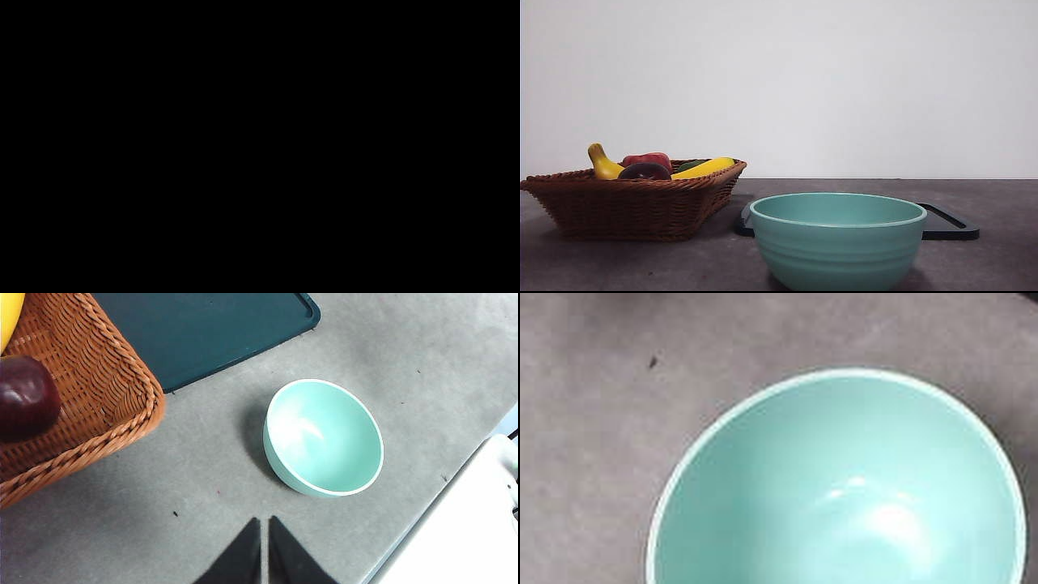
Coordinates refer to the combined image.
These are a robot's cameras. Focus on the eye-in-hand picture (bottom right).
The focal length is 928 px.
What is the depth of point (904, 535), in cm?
33.8
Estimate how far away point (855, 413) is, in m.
0.32
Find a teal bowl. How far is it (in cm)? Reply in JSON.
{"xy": [838, 550], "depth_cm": 34.4}
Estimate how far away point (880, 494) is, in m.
0.34
